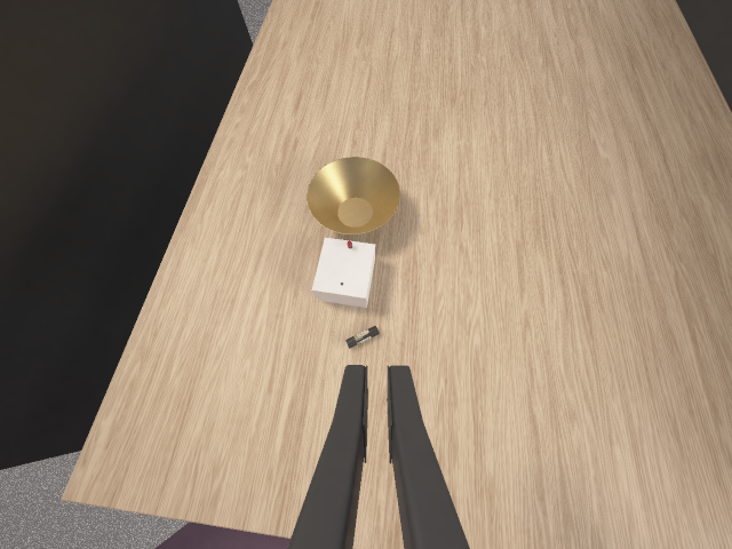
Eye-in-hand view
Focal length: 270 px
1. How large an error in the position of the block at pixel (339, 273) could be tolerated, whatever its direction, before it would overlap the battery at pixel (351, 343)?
3.2 cm
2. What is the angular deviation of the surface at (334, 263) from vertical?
90 deg
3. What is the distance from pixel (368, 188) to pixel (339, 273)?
18.6 cm
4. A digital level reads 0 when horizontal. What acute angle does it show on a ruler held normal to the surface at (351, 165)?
38 deg
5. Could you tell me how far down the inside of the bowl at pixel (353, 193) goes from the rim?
5.3 cm
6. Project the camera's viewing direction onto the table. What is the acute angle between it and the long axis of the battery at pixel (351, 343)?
67 deg
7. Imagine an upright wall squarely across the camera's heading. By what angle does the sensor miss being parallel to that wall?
69 deg
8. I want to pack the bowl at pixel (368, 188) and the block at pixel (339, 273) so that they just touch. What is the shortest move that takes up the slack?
0.9 cm
